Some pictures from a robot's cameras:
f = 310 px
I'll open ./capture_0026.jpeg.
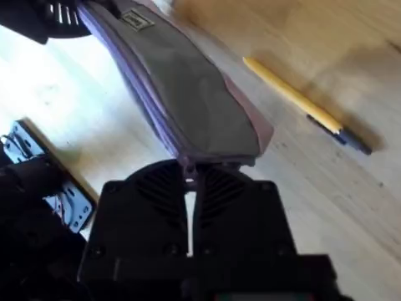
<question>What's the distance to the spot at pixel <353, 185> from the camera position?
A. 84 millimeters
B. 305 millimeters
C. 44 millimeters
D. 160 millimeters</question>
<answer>B.</answer>
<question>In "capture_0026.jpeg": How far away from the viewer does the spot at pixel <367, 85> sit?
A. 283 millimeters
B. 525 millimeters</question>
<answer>A.</answer>
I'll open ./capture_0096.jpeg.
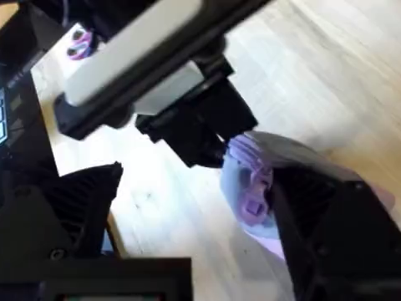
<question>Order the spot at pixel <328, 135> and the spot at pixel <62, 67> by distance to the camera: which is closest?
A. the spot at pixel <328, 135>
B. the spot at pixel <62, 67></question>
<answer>A.</answer>
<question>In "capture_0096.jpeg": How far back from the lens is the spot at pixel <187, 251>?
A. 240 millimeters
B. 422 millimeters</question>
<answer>B.</answer>
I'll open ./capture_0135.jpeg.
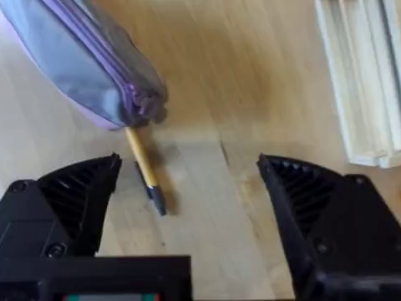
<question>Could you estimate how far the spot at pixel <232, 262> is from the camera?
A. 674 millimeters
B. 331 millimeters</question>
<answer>B.</answer>
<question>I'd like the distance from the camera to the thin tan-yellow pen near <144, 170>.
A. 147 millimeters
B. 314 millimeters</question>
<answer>B.</answer>
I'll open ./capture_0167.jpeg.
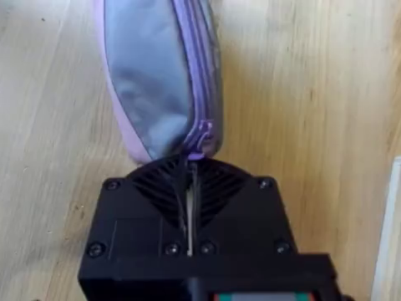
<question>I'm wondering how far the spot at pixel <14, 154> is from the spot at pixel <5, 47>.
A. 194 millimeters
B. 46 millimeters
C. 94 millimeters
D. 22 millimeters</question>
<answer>C.</answer>
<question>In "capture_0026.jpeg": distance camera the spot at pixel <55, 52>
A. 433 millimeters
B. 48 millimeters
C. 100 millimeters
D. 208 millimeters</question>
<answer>A.</answer>
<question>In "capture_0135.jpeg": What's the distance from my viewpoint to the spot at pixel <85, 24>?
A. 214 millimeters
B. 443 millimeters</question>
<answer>A.</answer>
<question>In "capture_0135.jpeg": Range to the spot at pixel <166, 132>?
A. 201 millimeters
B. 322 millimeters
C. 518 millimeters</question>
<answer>B.</answer>
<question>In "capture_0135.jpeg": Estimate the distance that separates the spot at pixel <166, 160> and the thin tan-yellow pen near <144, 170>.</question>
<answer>26 millimeters.</answer>
